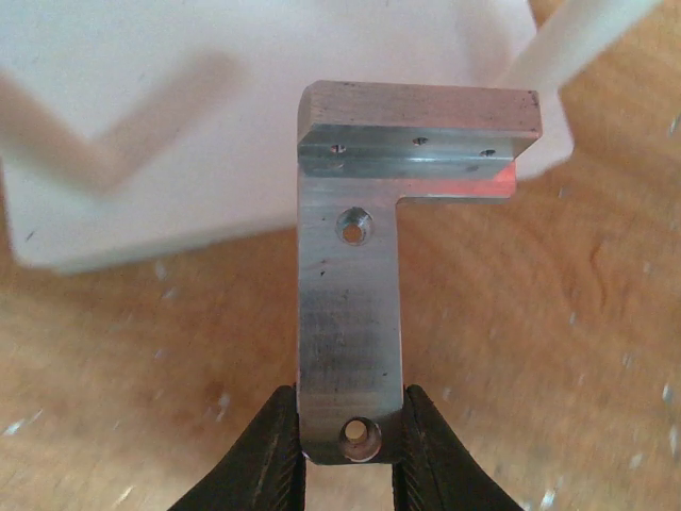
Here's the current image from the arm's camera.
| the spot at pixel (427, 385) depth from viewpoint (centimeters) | 12.6 |
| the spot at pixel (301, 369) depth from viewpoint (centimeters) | 8.0 |
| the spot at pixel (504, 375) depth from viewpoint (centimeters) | 13.0 |
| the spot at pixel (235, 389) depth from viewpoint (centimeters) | 11.9 |
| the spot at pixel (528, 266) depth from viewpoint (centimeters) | 13.6 |
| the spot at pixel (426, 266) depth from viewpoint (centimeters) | 13.1 |
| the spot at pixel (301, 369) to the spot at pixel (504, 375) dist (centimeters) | 7.8 |
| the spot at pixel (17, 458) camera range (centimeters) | 10.9 |
